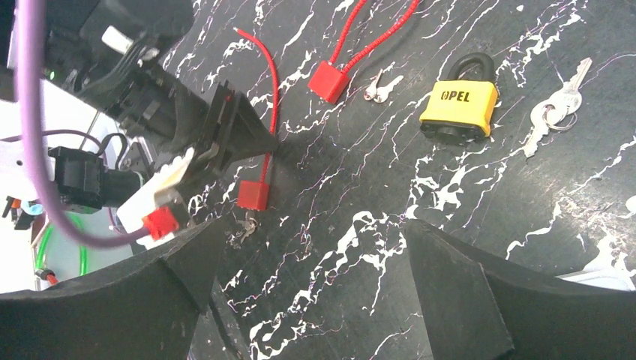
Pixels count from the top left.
Suppose wrapping paper unrolled sideways across the frame reached the small silver key located at (566, 97) first and the yellow padlock second. Which edge, left or right, did it start at? Answer: Right.
Moving sideways, through which edge could the yellow padlock leave the frame only after the longer trip: right or left? Answer: Left.
If the photo were rotated a quarter turn counterclockwise, would the small silver key located at (566, 97) end up nearer the top or bottom? Answer: Top.
